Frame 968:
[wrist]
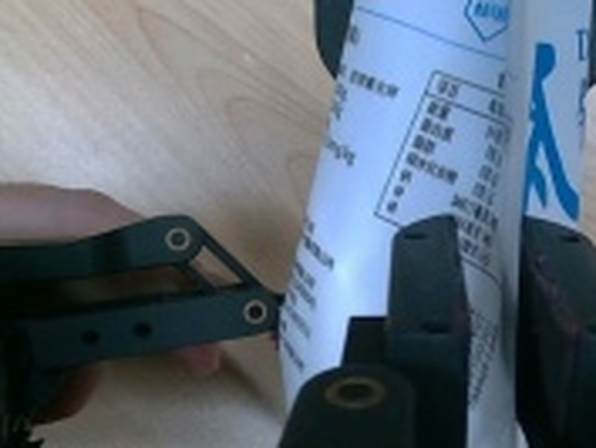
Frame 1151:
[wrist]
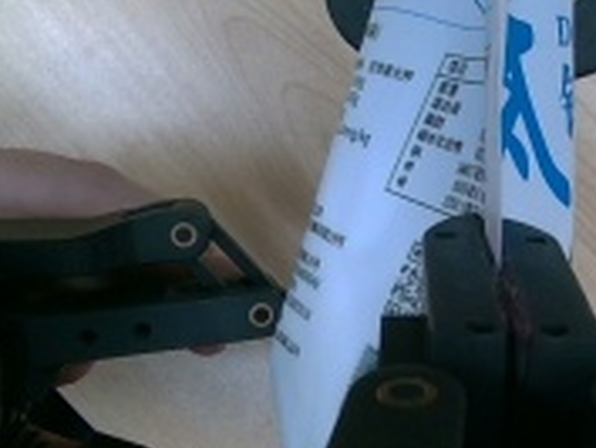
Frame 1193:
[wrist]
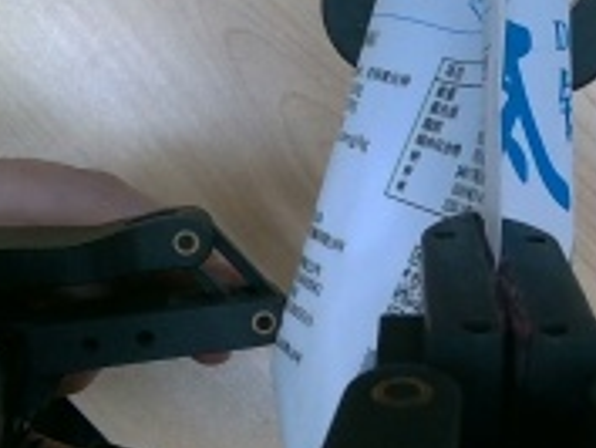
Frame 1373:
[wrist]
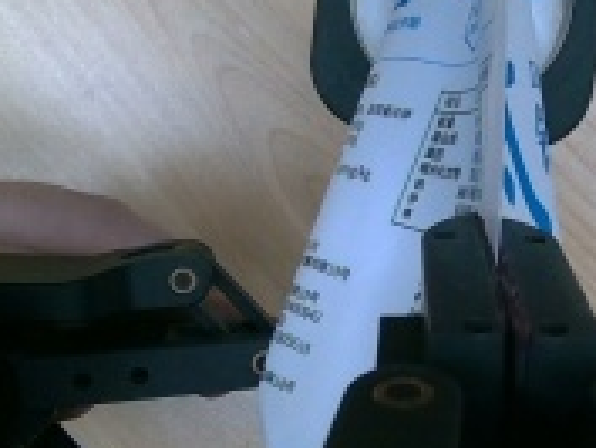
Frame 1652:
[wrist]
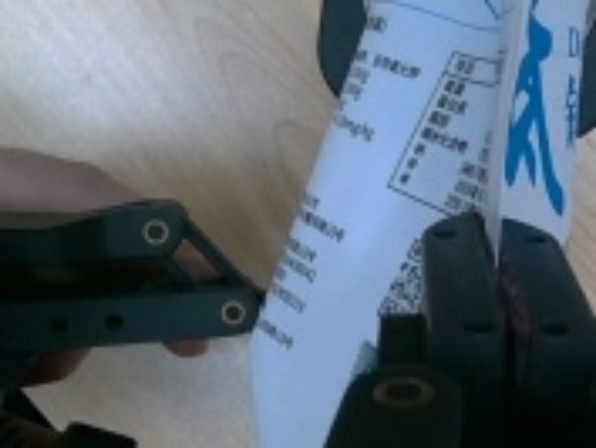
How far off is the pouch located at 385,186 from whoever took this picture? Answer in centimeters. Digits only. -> 13.3
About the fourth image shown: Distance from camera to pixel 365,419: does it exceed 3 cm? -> yes
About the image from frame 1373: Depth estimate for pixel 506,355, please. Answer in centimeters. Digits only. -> 7.9
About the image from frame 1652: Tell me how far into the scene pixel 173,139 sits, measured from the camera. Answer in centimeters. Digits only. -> 27.2
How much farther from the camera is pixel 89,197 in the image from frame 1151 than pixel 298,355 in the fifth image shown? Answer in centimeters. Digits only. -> 4.4
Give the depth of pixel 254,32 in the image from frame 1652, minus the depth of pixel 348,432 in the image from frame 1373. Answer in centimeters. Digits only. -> 19.7
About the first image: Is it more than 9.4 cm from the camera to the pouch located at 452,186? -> yes
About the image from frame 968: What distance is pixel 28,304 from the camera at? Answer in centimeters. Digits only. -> 16.1
